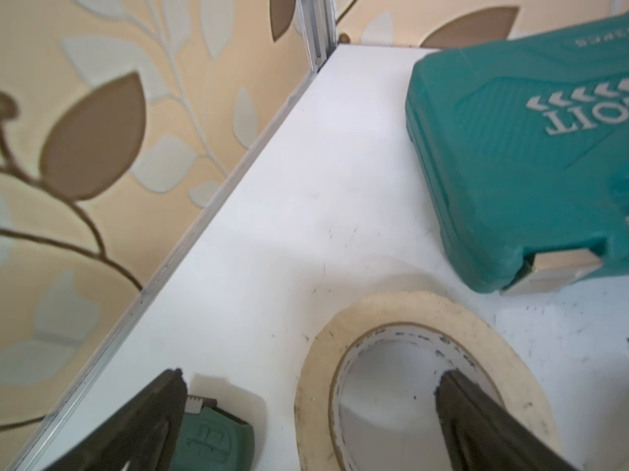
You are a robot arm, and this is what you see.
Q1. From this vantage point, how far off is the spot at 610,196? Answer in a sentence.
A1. I'd estimate 13.9 cm.

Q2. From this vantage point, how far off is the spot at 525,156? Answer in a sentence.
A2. I'd estimate 16.0 cm.

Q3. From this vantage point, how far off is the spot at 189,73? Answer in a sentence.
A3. I'd estimate 25.5 cm.

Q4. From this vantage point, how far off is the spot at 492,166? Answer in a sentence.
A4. I'd estimate 16.1 cm.

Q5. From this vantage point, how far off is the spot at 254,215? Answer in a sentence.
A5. I'd estimate 25.0 cm.

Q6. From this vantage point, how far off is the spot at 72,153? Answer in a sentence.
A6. I'd estimate 19.8 cm.

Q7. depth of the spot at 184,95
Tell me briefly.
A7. Looks like 25.6 cm.

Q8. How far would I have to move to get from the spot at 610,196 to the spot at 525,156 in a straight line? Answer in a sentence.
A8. They're about 4.3 cm apart.

